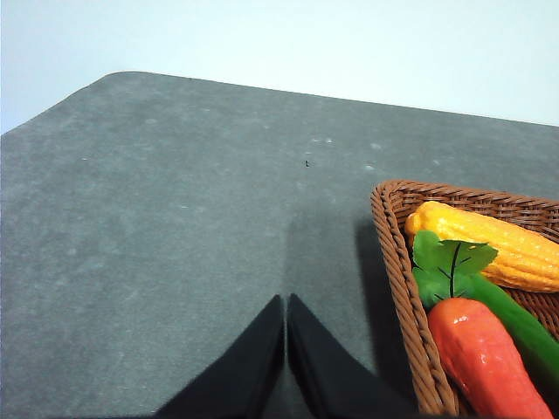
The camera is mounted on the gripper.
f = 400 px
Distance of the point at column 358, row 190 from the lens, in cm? About 44.3 centimetres.
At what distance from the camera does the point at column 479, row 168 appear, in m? It's 0.532 metres away.
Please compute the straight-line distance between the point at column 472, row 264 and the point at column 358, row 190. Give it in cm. Close to 20.3 centimetres.
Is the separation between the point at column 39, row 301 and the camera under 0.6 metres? Yes
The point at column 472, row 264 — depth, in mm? The point at column 472, row 264 sits about 251 millimetres away.
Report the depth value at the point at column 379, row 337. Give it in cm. 27.0 centimetres, roughly.
